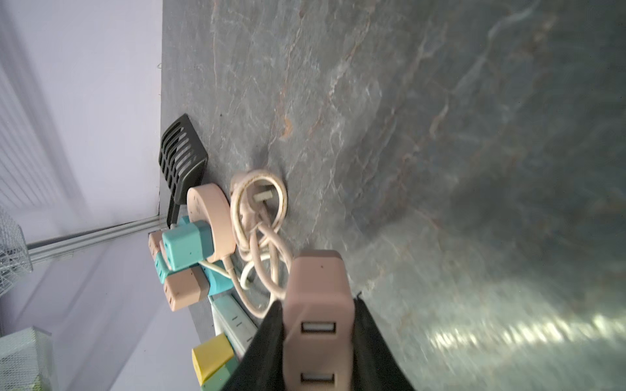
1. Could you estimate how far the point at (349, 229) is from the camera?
5.9 in
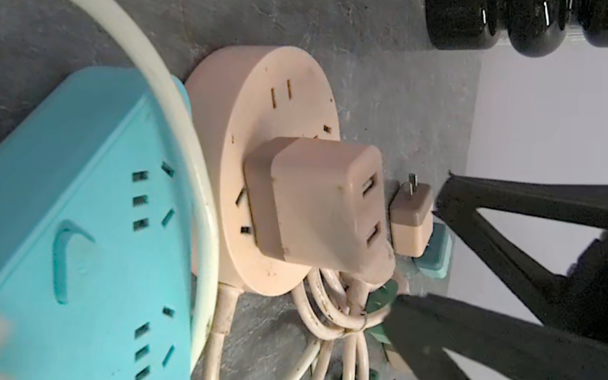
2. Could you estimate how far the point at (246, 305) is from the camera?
10.2 in
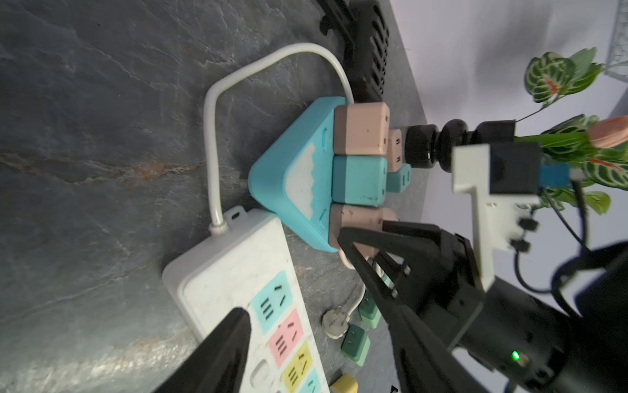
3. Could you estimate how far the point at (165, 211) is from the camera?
5.3 in
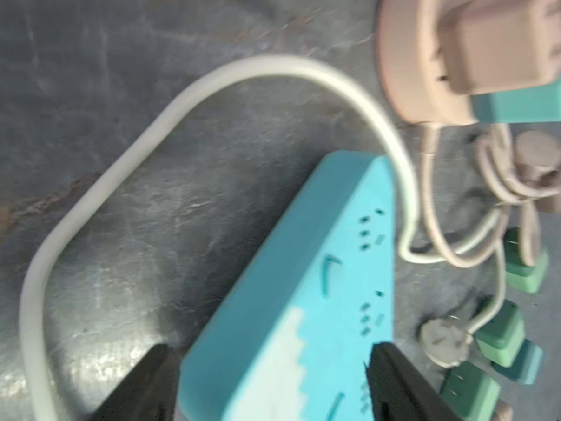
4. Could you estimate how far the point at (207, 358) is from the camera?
4.8 in
